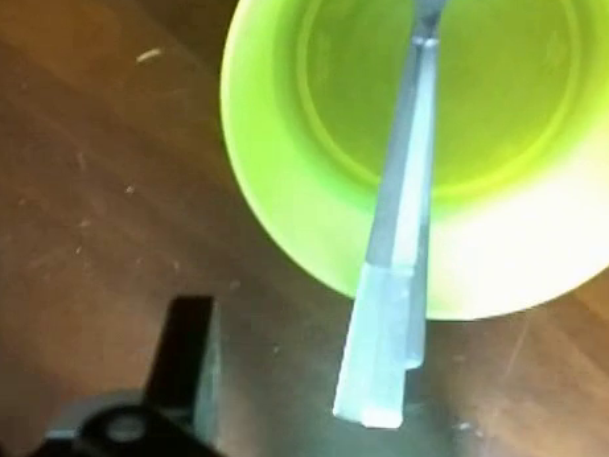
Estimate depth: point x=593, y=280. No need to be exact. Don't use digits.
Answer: Three hundred eight millimetres.
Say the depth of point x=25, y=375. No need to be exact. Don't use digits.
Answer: Three hundred twenty-two millimetres.
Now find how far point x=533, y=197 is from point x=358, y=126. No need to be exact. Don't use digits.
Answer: Fifty-five millimetres.
